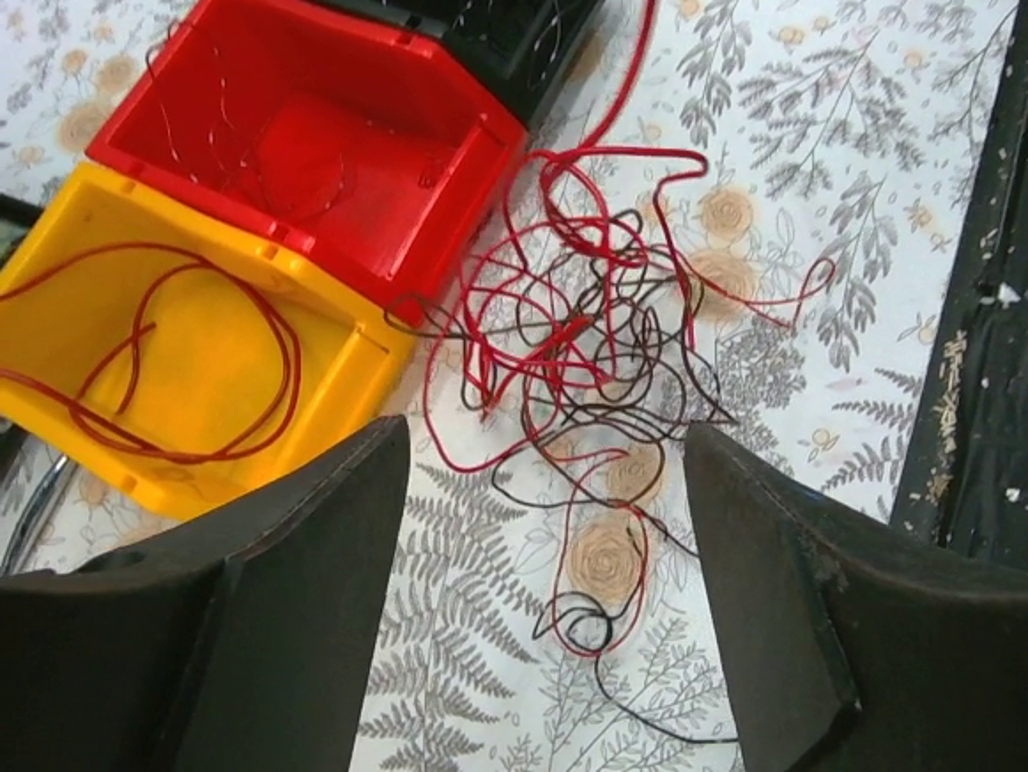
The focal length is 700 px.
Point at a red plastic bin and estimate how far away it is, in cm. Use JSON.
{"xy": [321, 130], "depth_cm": 41.6}
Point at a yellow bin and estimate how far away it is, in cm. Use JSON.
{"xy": [209, 374], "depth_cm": 37.8}
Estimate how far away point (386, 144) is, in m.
0.41
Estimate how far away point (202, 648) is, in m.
0.06
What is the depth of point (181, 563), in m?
0.07
